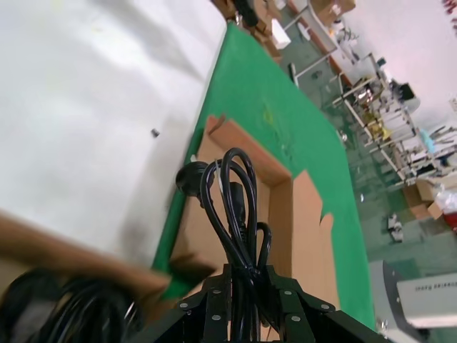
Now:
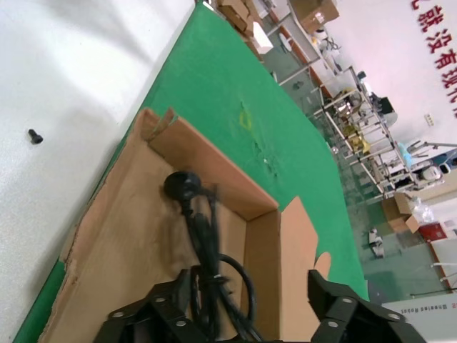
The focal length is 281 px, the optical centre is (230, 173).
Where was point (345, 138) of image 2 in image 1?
[364, 126]
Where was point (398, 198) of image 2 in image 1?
[419, 184]
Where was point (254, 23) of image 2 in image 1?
[273, 21]
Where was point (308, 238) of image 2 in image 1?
[314, 200]
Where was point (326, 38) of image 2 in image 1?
[344, 29]
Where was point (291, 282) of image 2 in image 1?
[300, 224]
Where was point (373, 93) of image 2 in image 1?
[392, 80]
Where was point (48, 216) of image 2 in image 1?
[166, 174]
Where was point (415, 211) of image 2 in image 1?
[438, 197]
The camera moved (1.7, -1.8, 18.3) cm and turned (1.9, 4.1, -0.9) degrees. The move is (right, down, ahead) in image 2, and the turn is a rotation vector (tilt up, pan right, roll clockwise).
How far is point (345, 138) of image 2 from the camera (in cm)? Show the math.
In image 1: (364, 126)
Lens distortion: small
With the camera's turn undone = (364, 126) rotated by (-1.9, -4.1, 0.9) degrees = (340, 139)
Disparity in x = 340 - 345 = -5 px, too small to triangulate
Depth ≈ 439.5 cm
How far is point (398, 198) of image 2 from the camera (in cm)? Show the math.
In image 1: (419, 184)
Lens distortion: small
With the camera's turn undone = (419, 184) rotated by (-1.9, -4.1, 0.9) degrees = (391, 195)
Disparity in x = 391 - 398 = -7 px, too small to triangulate
Depth ≈ 479.4 cm
